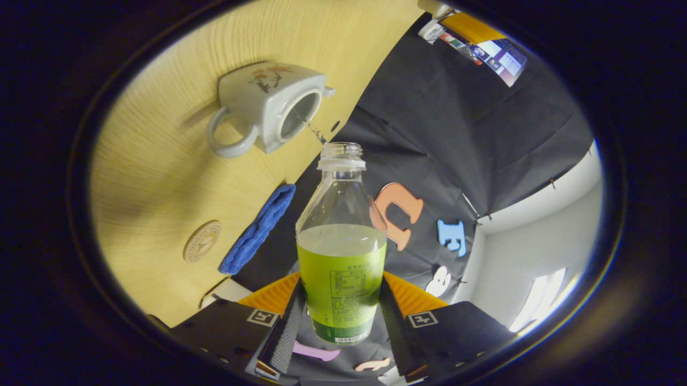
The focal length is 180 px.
How far away from the viewer does the spot at pixel (446,297) sit? A rough figure will do. Answer: about 0.89 m
Please determine how far apart the coaster at (203,241) and the spot at pixel (440,237) are. A rough figure will do. Answer: about 1.19 m
Find a bottle. Give the pixel, then the depth in metres. Answer: (341,252), 0.09 m
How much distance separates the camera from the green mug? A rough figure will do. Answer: I can't see the green mug here.
Let me know the depth of the spot at pixel (469,185). A rough figure will do. Answer: about 1.04 m
